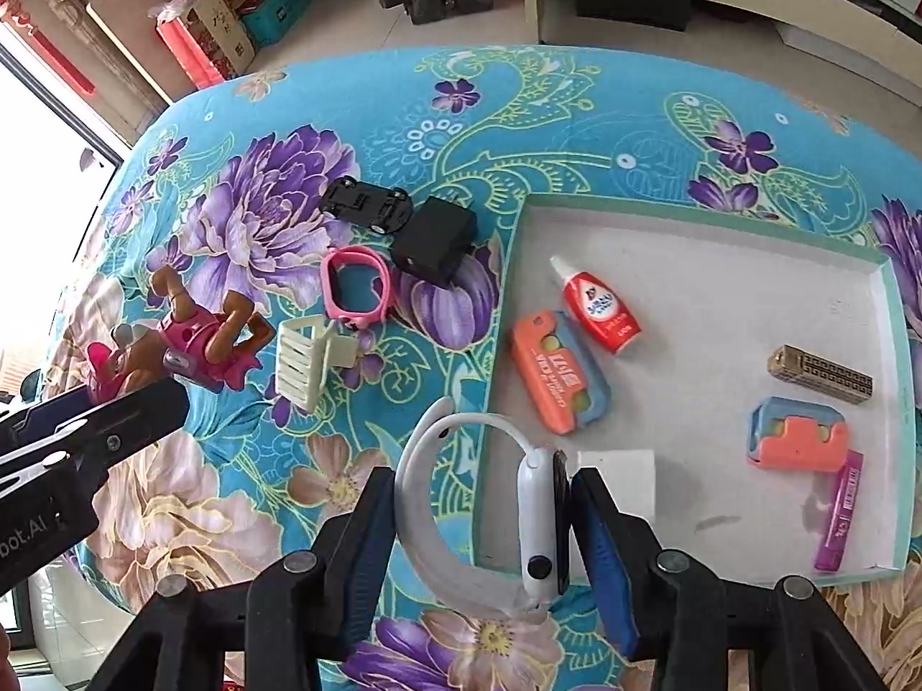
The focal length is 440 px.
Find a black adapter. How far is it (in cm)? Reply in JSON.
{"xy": [437, 239], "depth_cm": 27.6}
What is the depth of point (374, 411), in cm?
27.6
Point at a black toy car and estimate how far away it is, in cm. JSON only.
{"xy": [369, 203], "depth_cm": 29.6}
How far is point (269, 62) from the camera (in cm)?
108.5
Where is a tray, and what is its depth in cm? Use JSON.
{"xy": [735, 246], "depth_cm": 26.8}
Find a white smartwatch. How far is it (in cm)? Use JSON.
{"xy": [537, 519], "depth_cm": 9.7}
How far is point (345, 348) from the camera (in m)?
0.282
